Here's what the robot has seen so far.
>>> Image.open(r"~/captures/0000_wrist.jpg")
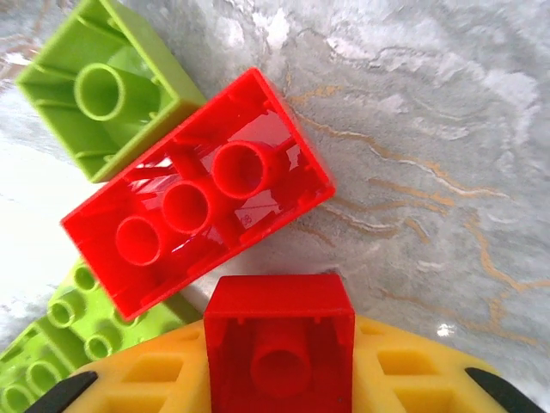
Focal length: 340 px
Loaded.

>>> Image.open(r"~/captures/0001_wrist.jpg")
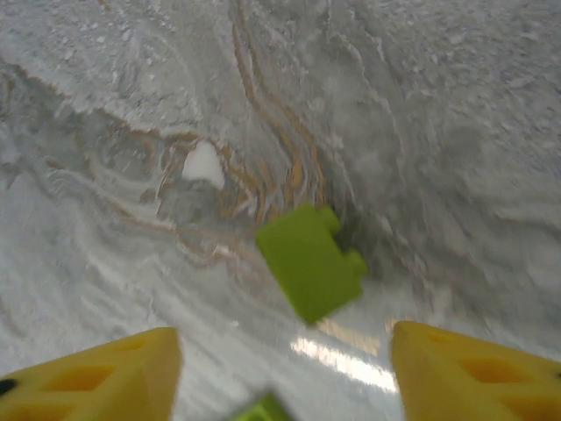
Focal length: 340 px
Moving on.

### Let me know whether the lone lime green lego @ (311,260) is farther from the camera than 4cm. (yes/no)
Yes.

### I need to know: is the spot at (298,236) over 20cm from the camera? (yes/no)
No.

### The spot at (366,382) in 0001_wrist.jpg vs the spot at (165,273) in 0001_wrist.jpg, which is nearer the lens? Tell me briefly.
The spot at (366,382) in 0001_wrist.jpg is closer.

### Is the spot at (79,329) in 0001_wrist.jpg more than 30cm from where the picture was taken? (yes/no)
No.

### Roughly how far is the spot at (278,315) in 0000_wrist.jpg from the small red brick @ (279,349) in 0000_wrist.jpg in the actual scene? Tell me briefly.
0.7cm

